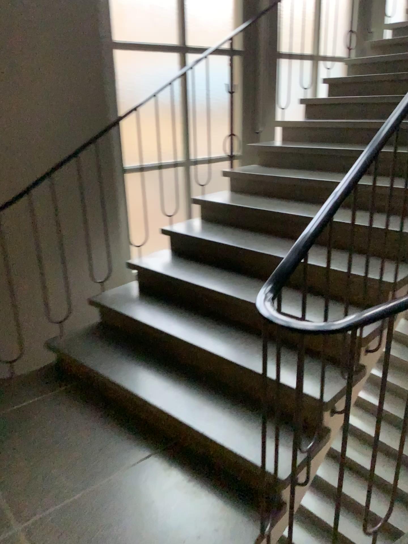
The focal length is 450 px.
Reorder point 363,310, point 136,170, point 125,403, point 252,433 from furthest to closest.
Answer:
point 136,170, point 125,403, point 252,433, point 363,310

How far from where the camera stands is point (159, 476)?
182 centimetres

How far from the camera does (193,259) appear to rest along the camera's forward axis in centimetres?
296

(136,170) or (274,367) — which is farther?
(136,170)

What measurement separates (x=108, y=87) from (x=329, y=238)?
1.77 meters

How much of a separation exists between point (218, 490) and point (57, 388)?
1098 mm

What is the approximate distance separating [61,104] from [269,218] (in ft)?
4.77

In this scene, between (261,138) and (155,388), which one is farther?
(261,138)

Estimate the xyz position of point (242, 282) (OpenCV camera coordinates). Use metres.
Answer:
(0.22, 0.09, 2.52)

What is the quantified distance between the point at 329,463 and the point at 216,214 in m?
1.81

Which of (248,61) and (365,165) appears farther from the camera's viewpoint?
(248,61)

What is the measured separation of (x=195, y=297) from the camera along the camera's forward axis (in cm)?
262

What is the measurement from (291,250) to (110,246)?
85.9 inches

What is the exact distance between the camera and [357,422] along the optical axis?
136 centimetres

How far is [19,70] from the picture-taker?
255 centimetres

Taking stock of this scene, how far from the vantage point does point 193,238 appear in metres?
2.92

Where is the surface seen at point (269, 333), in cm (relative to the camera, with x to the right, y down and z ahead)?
(21, 21, 143)

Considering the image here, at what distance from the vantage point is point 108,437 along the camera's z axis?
2.04m

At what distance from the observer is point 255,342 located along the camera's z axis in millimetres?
2197

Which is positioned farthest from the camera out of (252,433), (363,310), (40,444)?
(40,444)

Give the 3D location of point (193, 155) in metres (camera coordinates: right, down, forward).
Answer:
(-0.08, -0.89, 3.63)

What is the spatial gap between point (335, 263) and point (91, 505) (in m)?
1.40

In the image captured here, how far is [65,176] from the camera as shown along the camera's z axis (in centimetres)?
290
